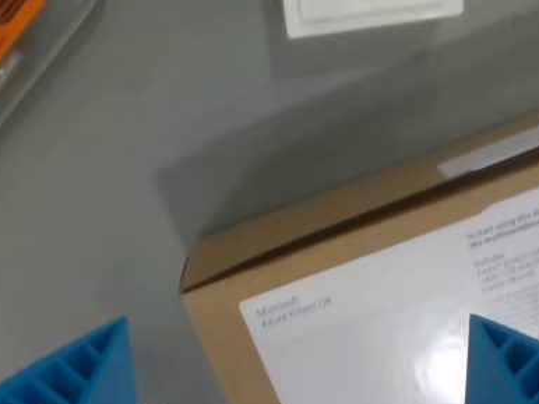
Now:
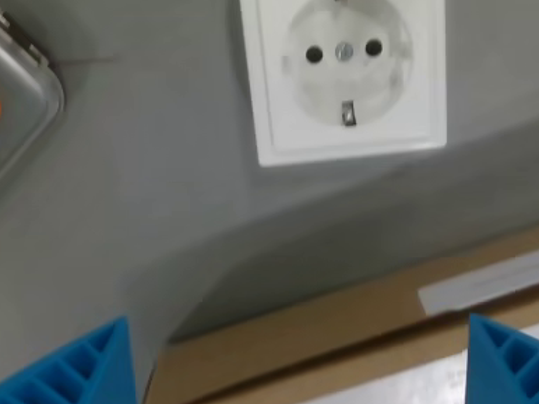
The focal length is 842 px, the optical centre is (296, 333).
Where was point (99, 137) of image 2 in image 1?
[134, 31]
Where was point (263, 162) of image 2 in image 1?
[291, 35]
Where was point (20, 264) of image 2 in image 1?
[61, 160]
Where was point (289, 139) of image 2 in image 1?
[316, 7]
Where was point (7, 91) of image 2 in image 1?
out of view
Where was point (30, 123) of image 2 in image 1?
[71, 11]
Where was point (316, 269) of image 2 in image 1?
[339, 157]
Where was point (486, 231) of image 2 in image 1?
[499, 115]
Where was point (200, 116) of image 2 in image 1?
[228, 7]
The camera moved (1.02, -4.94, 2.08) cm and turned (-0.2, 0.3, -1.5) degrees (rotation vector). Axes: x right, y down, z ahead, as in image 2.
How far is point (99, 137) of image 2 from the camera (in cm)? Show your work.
Same point in image 1: (134, 31)
Lens distortion: small
Without the rotation = (134, 31) rotated by (0.2, -0.3, 1.5) degrees = (137, 23)
Parallax in y = 23 - 137 = -114 px
Pixels from centre = 23 - 333 = -310 px
Depth = (focal length * move down - pixels from centre * move ahead) / parallax = (842 * (-4.94) - (-310) * 2.08) / (-114) = (-4159.48 - (-644.8)) / (-114) = -3514.68 / (-114) = 30.8 cm
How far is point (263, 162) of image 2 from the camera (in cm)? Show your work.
Same point in image 1: (291, 35)
Lens distortion: small
Without the rotation = (291, 35) rotated by (0.2, -0.3, 1.5) degrees = (294, 32)
Parallax in y = 32 - 162 = -130 px
Pixels from centre = 32 - 333 = -301 px
Depth = (focal length * move down - pixels from centre * move ahead) / parallax = (842 * (-4.94) - (-301) * 2.08) / (-130) = (-4159.48 - (-626.08)) / (-130) = -3533.4 / (-130) = 27.2 cm
